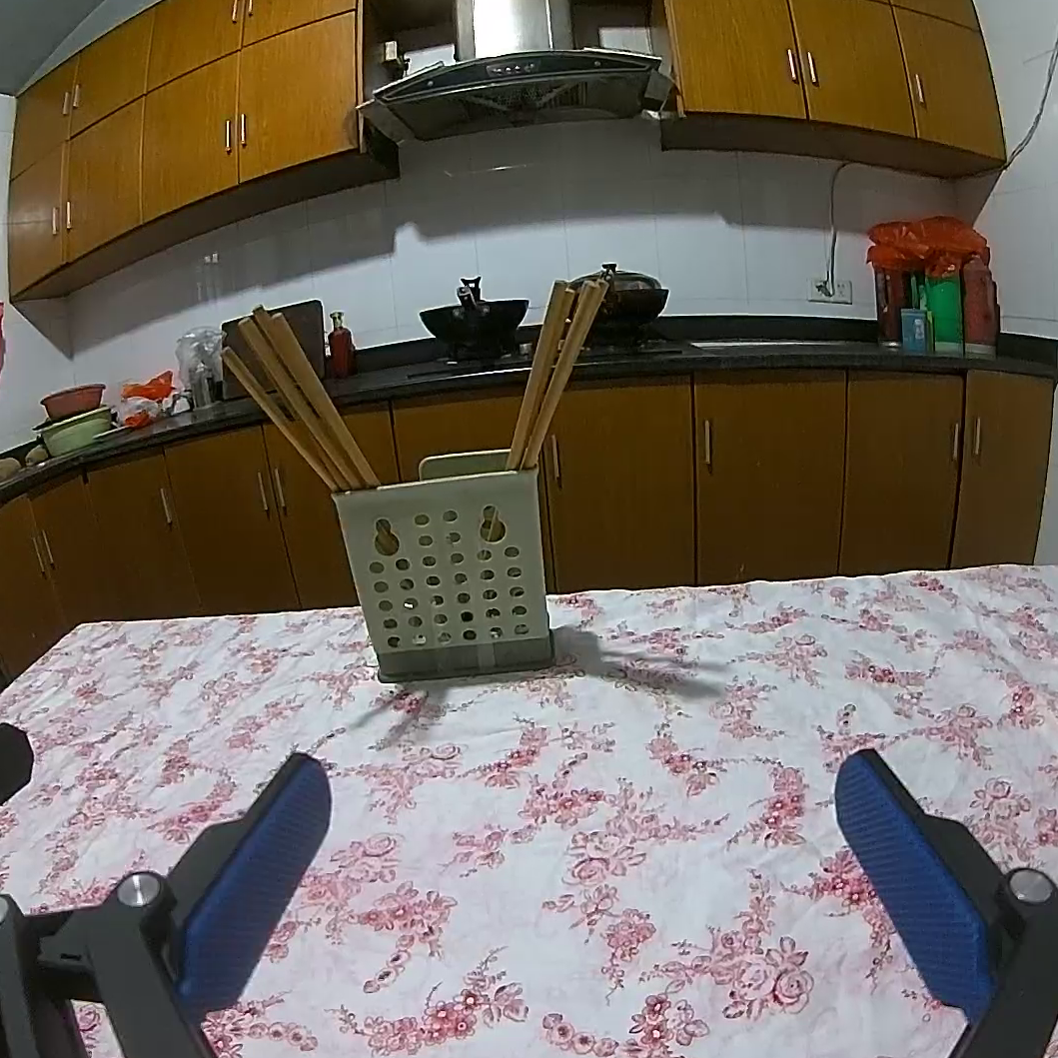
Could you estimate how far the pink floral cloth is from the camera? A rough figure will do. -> ~216 mm
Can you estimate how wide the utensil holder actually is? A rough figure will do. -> ~131 mm
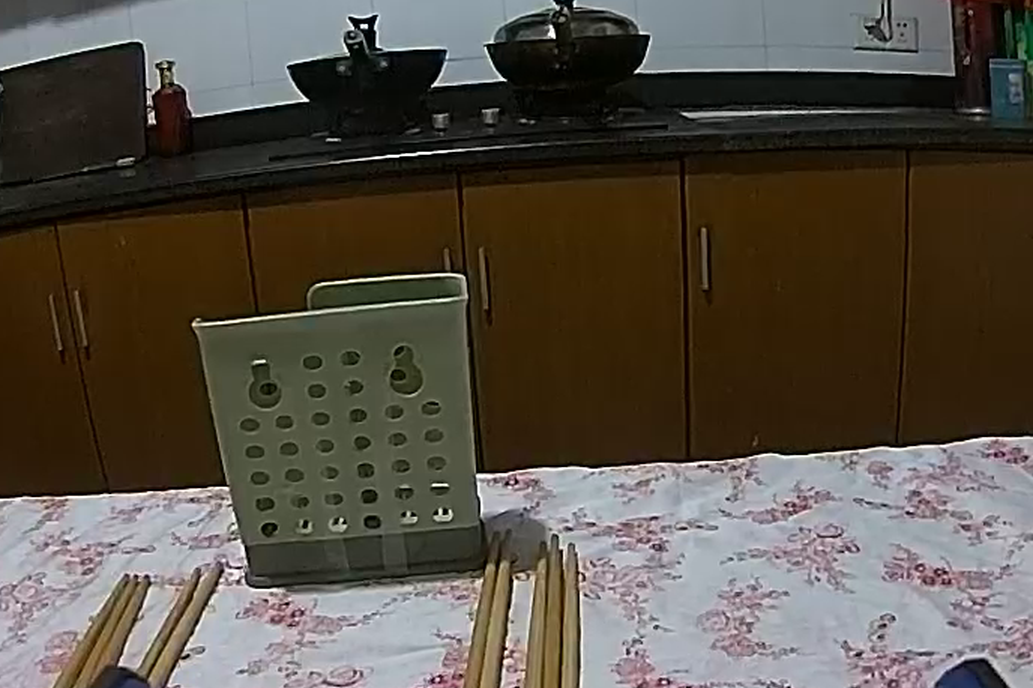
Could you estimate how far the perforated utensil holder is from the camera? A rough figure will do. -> ~442 mm
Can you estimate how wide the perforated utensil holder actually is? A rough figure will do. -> ~129 mm
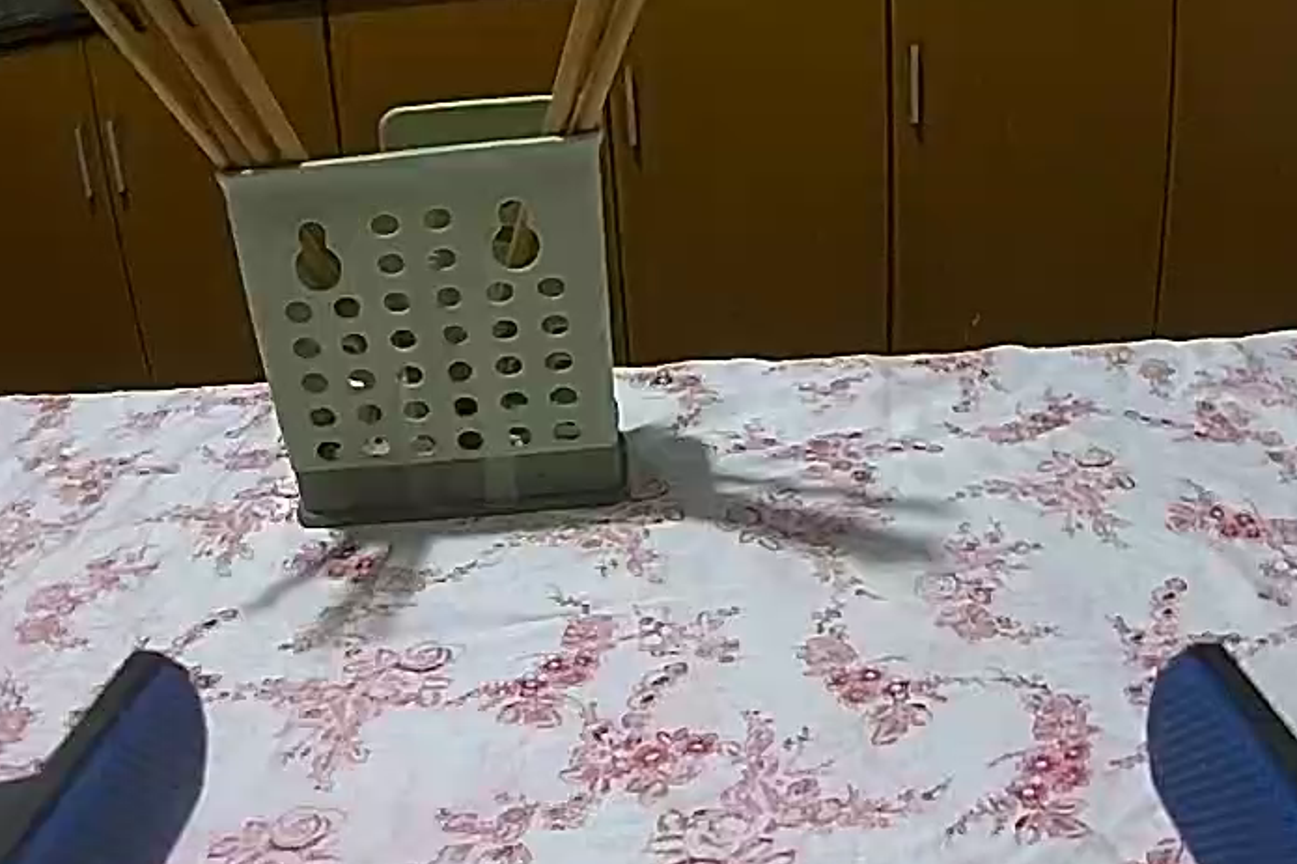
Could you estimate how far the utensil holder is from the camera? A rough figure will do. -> ~395 mm
